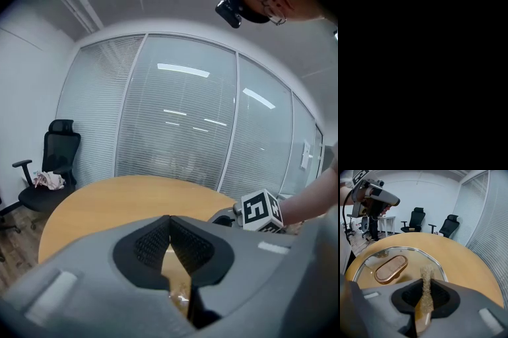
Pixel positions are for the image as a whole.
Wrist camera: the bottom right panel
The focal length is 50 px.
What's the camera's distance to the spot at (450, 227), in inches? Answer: 44.1 in.
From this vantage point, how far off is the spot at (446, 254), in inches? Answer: 11.3 in.
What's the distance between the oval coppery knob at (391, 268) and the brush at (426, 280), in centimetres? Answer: 7.2 cm.
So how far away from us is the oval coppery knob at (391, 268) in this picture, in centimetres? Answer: 9.0 cm.
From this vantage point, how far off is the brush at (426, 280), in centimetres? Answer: 9.5 cm.
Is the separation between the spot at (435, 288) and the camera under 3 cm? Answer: No.
